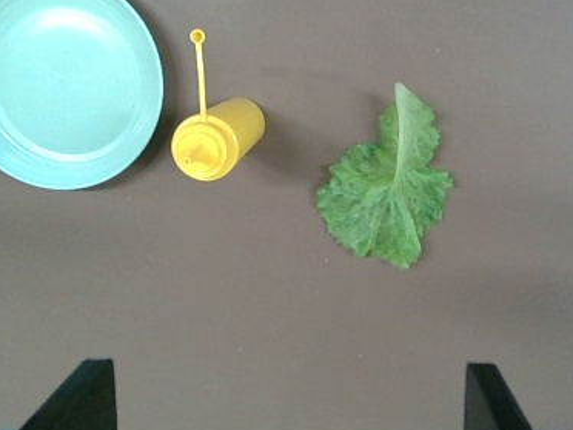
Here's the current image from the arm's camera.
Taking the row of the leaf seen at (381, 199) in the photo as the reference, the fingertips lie below it.
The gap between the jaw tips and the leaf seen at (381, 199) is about 390 mm.
